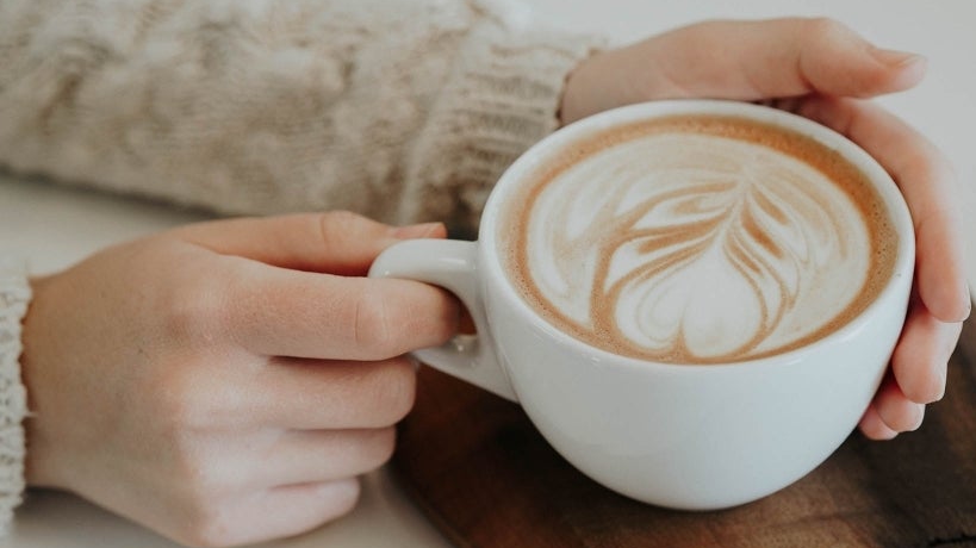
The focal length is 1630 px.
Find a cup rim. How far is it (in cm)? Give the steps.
Pixel: (706, 110)
Endpoints: (480, 217), (909, 220)
Size in the image = sqrt((909 - 480)^2 + (220 - 217)^2) = 429 px
True size: about 10.3 cm
Depth = focal length * true size / size in the image = 1630 * 10.3 / 429 = 39.1 cm
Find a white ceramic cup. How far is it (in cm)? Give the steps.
Pixel: (651, 397)
Endpoints: (370, 273), (870, 397)
Size in the image = sqrt((870 - 370)^2 + (397 - 273)^2) = 515 px
True size: about 11.4 cm
Depth = focal length * true size / size in the image = 1630 * 11.4 / 515 = 36.1 cm
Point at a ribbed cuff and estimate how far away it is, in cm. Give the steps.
Pixel: (488, 118)
Endpoints: (404, 223), (549, 32)
Size in the image = sqrt((549 - 404)^2 + (223 - 32)^2) = 240 px
True size: about 7.0 cm
Depth = focal length * true size / size in the image = 1630 * 7.0 / 240 = 47.5 cm
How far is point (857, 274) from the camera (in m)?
0.369
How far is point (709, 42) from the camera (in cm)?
43.2
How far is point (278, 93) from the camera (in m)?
0.491
